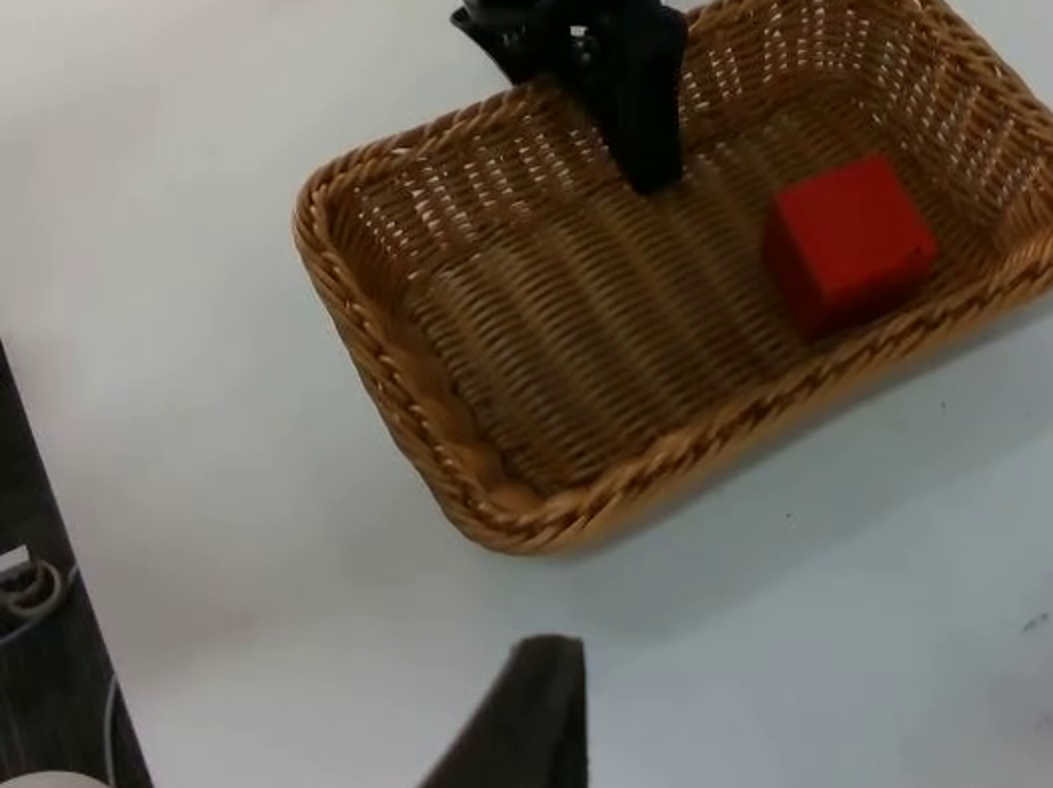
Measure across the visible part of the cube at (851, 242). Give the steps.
True span ≈ 6.7 cm
Opposite edges: (773, 282), (917, 210)
Apparent span = √((917 - 773)² + (282 - 210)²) = 161 px
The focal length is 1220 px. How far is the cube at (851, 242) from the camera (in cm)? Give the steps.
Depth = focal length · true span / apparent span = 1220 · 6.7 / 161 = 50.8 cm
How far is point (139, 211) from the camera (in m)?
0.572
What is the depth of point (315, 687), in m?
0.459
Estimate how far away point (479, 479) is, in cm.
44.0
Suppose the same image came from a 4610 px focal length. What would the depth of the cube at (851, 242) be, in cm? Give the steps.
Depth = focal length · true span / apparent span = 4610 · 6.7 / 161 = 191.8 cm
